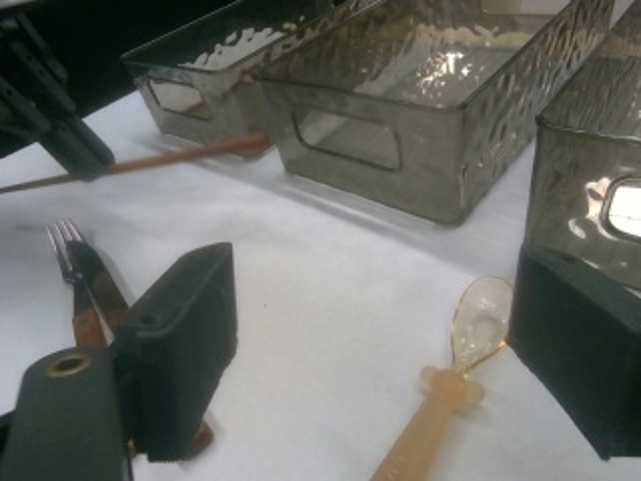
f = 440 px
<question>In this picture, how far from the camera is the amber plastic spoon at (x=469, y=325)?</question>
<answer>20.6 centimeters.</answer>
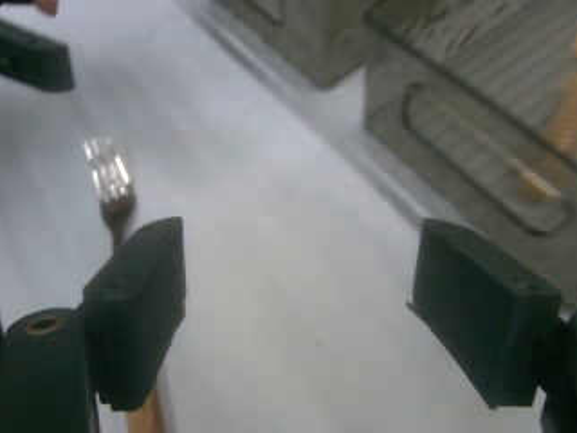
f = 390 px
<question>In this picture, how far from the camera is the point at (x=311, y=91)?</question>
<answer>26.1 centimeters.</answer>
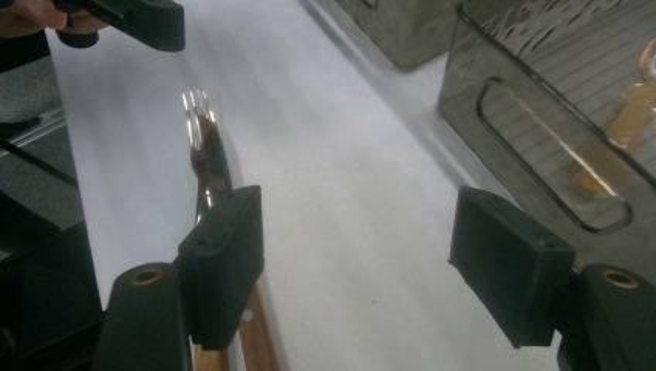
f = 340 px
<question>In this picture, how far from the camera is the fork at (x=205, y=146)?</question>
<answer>23.0 centimeters.</answer>
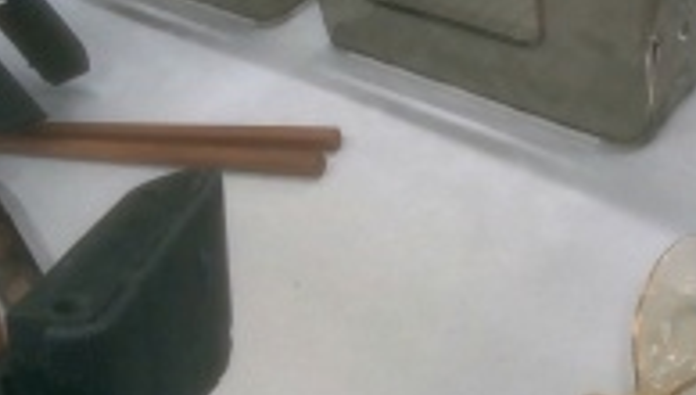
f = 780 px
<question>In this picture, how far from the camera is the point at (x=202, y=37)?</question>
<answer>36.9 centimeters.</answer>
